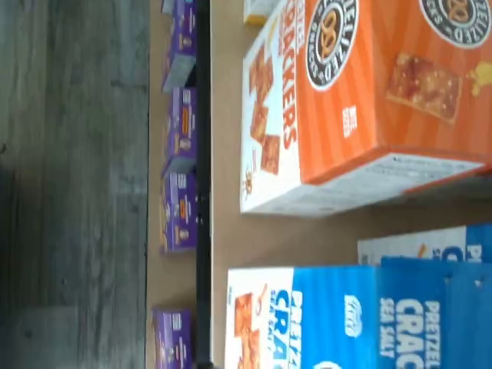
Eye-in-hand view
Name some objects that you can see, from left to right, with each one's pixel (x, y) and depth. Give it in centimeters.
purple box: [171, 329], 77.7 cm
purple box: [179, 204], 82.3 cm
purple box: [180, 61], 91.5 cm
purple box: [180, 153], 84.3 cm
orange cracker box: [347, 104], 21.4 cm
blue pretzel cracker box: [389, 317], 17.4 cm
blue pretzel cracker box: [465, 321], 18.0 cm
blue pretzel cracker box: [468, 243], 28.6 cm

